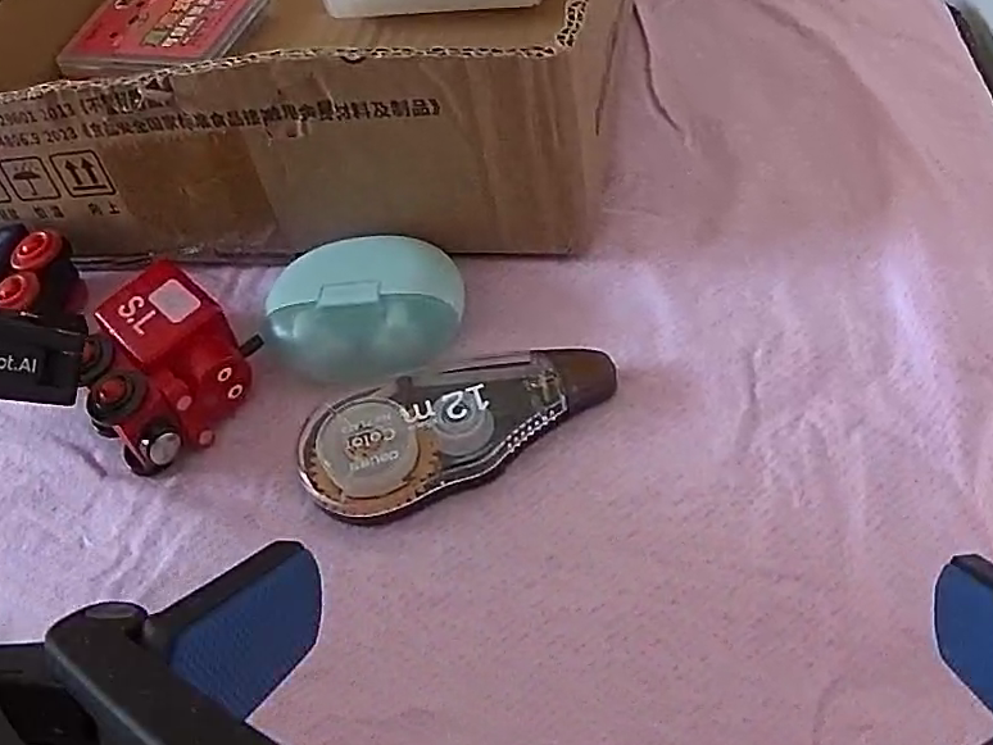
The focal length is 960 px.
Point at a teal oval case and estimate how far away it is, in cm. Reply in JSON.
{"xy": [359, 309], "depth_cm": 25.4}
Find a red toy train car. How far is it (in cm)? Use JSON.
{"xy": [167, 367], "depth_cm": 24.3}
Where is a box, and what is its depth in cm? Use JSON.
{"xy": [459, 130], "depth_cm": 25.1}
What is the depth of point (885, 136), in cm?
31.9
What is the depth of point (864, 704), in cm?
19.9
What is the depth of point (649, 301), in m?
0.280
